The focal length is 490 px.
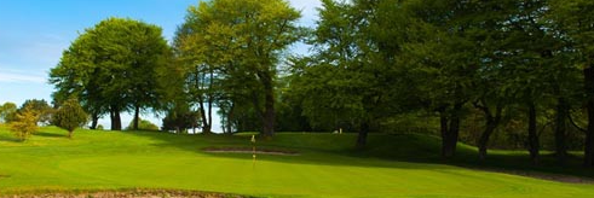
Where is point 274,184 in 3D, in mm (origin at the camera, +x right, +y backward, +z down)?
(-764, -15702, 2774)

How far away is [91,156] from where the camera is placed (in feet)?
79.2

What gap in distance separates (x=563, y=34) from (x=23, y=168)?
25.6 meters

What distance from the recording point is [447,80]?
2845 cm

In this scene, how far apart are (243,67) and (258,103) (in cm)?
596

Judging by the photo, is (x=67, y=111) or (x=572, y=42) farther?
(x=67, y=111)

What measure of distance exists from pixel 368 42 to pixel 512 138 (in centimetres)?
2492

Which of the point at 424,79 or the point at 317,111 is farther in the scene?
the point at 317,111

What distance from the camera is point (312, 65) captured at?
3872 centimetres

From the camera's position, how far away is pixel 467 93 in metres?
29.1

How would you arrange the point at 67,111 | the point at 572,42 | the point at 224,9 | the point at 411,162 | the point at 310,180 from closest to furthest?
the point at 310,180 → the point at 572,42 → the point at 411,162 → the point at 67,111 → the point at 224,9

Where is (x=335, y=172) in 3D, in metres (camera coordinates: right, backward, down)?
(1.55, -20.08, 3.00)

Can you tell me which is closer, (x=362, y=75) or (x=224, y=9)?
(x=362, y=75)

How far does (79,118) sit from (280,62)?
63.2 feet

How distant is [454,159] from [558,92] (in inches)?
340

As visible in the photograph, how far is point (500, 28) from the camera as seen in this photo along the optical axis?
1144 inches

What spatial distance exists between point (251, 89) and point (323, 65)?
41.5 ft

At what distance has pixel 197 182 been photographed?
15.2 meters

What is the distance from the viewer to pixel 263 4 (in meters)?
46.0

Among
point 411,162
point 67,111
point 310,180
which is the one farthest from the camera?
point 67,111

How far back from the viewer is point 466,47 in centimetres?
2864

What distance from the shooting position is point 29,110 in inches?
1343

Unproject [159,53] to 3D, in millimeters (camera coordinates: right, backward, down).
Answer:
(-16898, -58162, -5572)
